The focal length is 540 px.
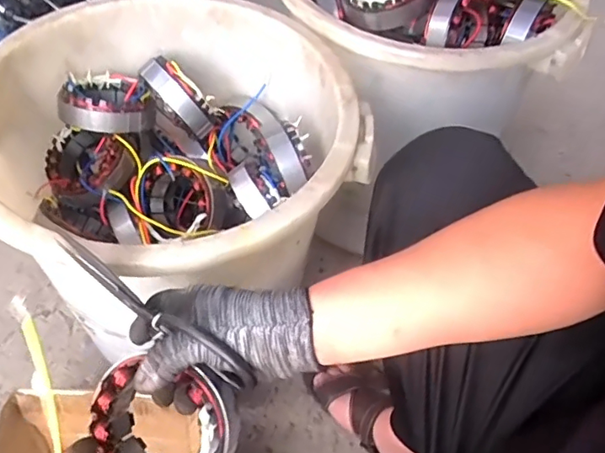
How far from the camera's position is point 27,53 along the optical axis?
2.036 ft

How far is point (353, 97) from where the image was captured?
0.60 m

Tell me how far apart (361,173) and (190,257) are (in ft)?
0.70

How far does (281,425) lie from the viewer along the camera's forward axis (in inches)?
32.86

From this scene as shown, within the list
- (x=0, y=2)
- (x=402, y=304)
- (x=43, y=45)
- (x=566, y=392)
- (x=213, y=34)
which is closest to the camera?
(x=402, y=304)

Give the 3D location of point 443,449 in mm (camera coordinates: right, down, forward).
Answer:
(125, 199, 481)

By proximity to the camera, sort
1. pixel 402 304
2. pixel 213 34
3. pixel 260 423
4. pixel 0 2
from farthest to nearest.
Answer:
pixel 0 2 > pixel 260 423 > pixel 213 34 > pixel 402 304

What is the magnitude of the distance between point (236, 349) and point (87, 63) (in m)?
0.50

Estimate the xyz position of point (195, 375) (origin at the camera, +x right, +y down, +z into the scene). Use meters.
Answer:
(-0.081, 0.112, 0.398)

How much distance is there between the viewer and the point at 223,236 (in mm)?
466

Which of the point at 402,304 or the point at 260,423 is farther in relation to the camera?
the point at 260,423

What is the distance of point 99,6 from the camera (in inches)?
26.44

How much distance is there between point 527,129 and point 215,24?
81.3cm

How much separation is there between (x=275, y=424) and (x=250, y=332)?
0.52m

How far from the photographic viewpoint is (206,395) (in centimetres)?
39.5

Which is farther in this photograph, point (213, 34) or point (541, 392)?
point (213, 34)

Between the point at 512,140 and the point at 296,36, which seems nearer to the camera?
the point at 296,36

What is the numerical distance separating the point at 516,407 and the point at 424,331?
133 mm

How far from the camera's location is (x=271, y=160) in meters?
0.63

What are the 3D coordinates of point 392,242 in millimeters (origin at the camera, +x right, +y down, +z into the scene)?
(95, 17, 584)

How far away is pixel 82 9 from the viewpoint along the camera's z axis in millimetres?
658

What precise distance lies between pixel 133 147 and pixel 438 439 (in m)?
0.49

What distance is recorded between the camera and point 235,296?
0.40m
